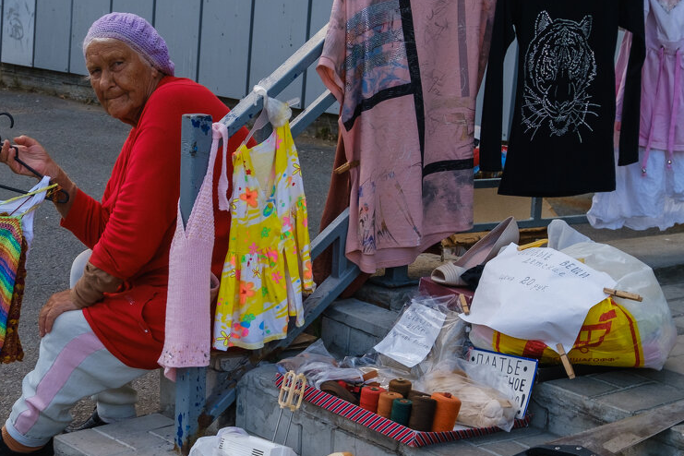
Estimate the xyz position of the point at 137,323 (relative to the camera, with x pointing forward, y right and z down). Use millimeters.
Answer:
(3695, -701, 326)

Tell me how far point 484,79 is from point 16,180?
17.8 feet

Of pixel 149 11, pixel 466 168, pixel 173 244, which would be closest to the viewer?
pixel 173 244

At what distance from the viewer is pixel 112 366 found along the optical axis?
377 cm

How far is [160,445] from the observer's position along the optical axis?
3.76 metres

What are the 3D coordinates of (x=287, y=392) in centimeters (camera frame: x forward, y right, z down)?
(359, -18, 54)

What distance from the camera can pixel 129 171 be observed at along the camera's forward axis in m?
3.64

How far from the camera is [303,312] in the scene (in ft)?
12.5

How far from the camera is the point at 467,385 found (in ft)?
11.4

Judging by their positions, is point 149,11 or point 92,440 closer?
point 92,440

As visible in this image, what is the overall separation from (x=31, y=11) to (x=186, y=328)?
11270 millimetres

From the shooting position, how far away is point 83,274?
3.77m

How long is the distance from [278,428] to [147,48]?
139 cm

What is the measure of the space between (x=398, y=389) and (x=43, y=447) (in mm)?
1479

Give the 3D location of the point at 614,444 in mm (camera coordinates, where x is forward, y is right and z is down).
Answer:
(3013, 740, 591)

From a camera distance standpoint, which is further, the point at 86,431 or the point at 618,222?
the point at 618,222

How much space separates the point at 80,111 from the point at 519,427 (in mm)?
10047

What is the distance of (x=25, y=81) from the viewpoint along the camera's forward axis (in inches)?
559

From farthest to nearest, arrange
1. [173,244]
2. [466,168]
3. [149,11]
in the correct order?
[149,11] > [466,168] > [173,244]

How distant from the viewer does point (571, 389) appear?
339 cm

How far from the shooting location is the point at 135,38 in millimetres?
3745

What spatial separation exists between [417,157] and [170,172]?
962 millimetres

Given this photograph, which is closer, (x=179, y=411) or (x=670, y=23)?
(x=179, y=411)
